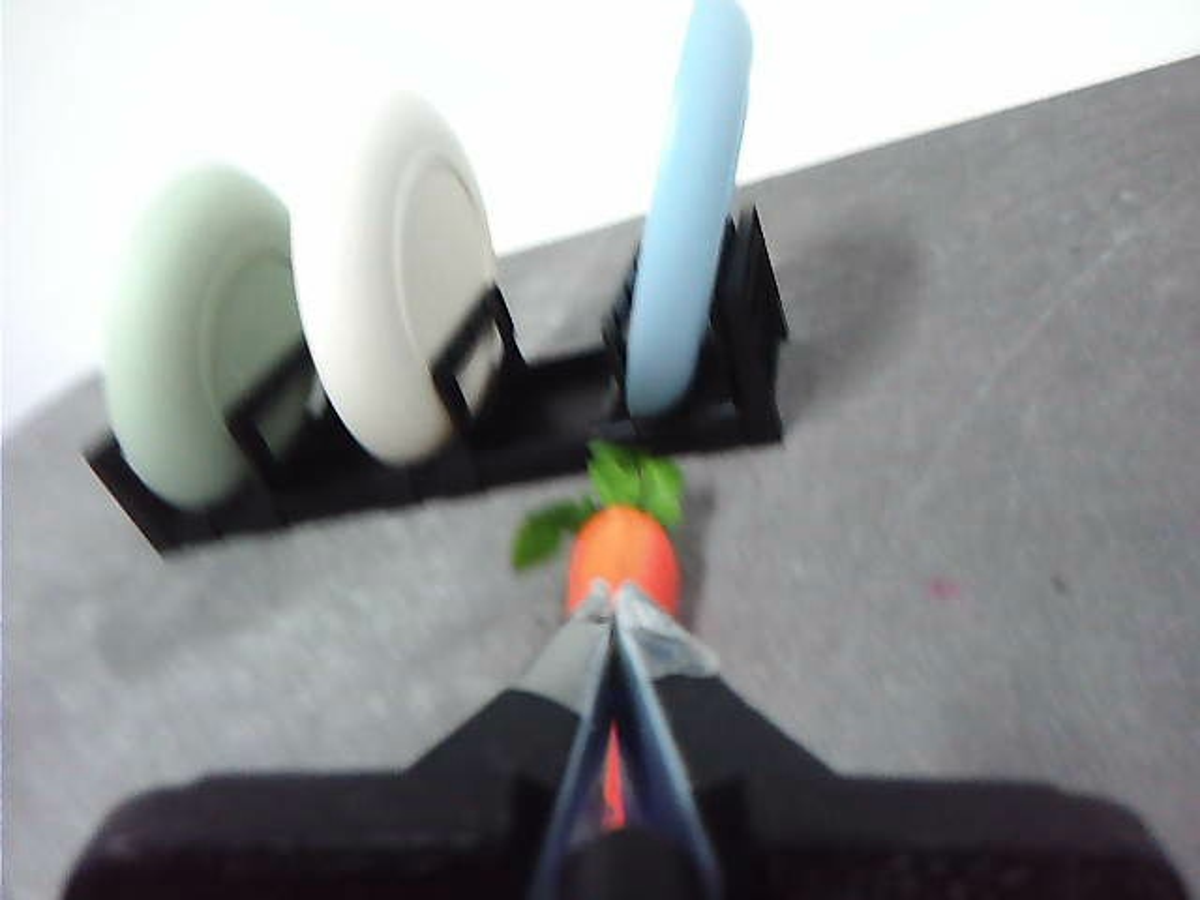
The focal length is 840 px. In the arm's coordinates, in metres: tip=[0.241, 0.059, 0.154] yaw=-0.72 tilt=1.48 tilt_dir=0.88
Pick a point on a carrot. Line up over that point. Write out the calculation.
Carrot: pixel (625, 555)
Where the gripper would land: below the image
Error right in the image ~ -0.024 m
Error up in the image ~ 0.157 m
Image right, in the arm's axes = (cos(yaw), sin(yaw)) = (cos(-0.72), sin(-0.72)) = (0.752, -0.659)
Image up, in the arm's axes = (-sin(yaw), cos(yaw)) = (0.659, 0.752)
Move = error right * image right + error up * image up = -0.024 * (0.752, -0.659) + 0.157 * (0.659, 0.752) = (0.085, 0.134) m
Target = tip + move = (0.241, 0.059) + (0.085, 0.134) = (0.326, 0.193) m
Length of the move = sqrt(0.085**2 + 0.134**2) = 0.159 m
Lined up already (within 0.02 m)? 0.159 >= 0.02, so no
